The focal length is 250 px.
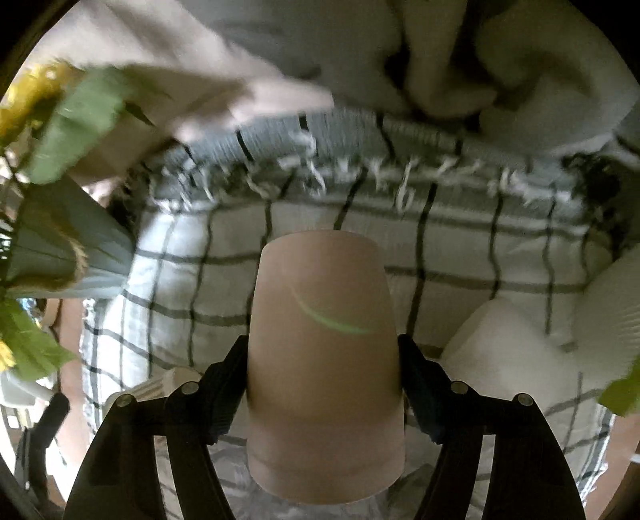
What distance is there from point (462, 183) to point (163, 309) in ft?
0.99

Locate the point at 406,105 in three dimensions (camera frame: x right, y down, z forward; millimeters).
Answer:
(64, -128, 148)

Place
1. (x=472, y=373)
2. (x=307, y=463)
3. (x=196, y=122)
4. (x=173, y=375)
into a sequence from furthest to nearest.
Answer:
(x=196, y=122)
(x=173, y=375)
(x=472, y=373)
(x=307, y=463)

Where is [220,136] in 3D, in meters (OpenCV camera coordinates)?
(-0.102, -0.136, 0.200)

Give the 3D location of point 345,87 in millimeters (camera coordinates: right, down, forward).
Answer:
(16, -136, 142)

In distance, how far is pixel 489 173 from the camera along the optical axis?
15.7 cm

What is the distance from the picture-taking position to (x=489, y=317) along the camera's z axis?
106mm

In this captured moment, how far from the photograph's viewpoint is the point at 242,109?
19.2 centimetres

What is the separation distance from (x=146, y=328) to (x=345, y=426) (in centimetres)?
24.2

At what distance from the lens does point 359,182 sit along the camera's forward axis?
192 millimetres

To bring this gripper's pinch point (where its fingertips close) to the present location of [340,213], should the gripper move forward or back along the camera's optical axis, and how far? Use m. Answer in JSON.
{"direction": "forward", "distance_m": 0.063}

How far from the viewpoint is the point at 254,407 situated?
83 millimetres

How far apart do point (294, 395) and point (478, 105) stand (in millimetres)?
223

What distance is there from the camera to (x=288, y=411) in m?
0.07

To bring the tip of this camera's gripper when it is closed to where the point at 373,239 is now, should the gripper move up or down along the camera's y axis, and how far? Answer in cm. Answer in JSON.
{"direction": "up", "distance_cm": 6.3}

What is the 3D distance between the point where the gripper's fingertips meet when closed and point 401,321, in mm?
66

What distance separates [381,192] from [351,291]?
0.13 meters

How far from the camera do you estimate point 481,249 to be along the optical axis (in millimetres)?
165

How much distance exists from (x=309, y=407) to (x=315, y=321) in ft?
0.10

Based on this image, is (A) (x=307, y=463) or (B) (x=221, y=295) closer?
(A) (x=307, y=463)

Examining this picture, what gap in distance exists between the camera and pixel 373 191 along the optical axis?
19.0 centimetres

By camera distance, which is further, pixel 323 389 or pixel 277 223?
pixel 277 223

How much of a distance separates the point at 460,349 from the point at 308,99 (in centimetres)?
22.5

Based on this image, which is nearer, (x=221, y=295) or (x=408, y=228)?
(x=408, y=228)

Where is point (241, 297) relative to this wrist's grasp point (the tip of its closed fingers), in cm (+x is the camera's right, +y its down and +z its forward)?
(-6.9, -1.7, 6.7)

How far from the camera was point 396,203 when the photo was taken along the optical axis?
0.607 feet

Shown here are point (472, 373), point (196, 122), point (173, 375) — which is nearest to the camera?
point (472, 373)
